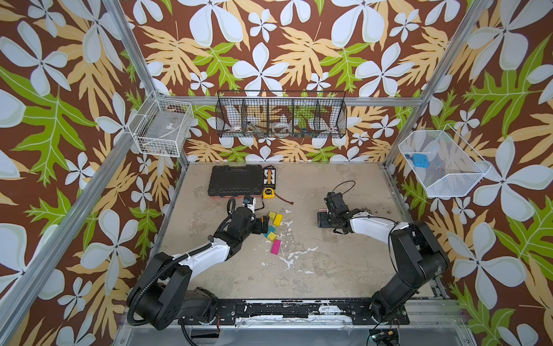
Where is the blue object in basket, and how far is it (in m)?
(419, 160), 0.875 m
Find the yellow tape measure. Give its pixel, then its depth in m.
(268, 193), 1.068 m
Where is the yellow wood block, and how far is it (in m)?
(277, 222), 0.976 m
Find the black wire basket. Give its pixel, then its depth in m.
(253, 114), 1.007 m
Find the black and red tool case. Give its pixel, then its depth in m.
(226, 181), 1.097 m
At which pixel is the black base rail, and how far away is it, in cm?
(353, 312), 75.5 cm
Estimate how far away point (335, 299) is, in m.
0.792
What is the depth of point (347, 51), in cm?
80.6
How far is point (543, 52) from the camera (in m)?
0.527
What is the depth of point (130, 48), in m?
0.773
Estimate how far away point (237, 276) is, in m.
0.841
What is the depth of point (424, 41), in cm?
78.3
